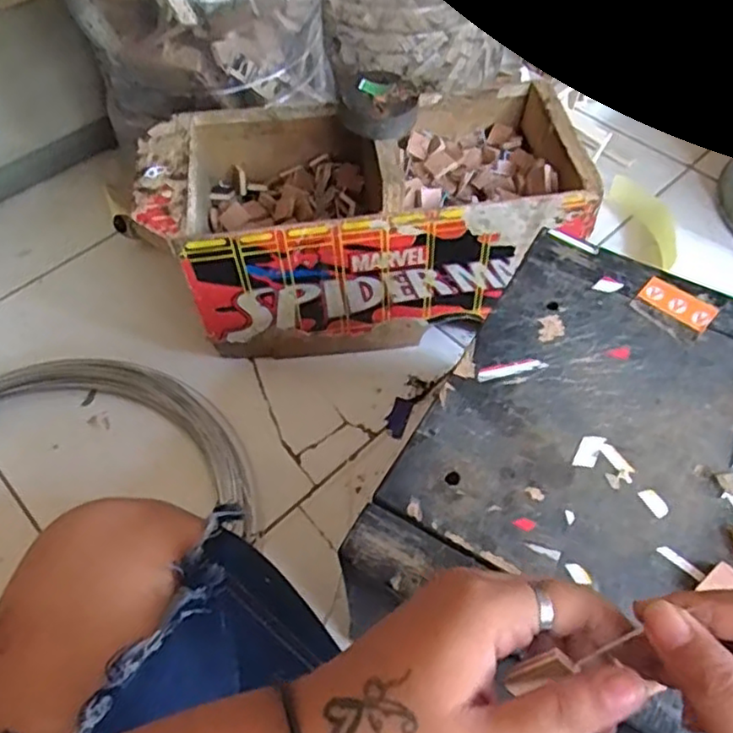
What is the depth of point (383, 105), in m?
0.513
